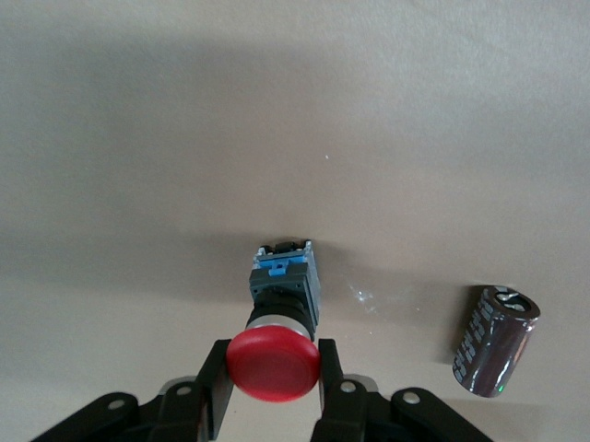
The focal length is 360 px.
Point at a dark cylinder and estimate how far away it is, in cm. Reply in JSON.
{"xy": [494, 340], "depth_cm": 19.7}
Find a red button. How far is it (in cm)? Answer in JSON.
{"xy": [275, 366], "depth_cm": 13.5}
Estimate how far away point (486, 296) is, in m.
0.201
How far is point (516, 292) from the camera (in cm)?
20.6
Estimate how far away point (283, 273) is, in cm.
17.0
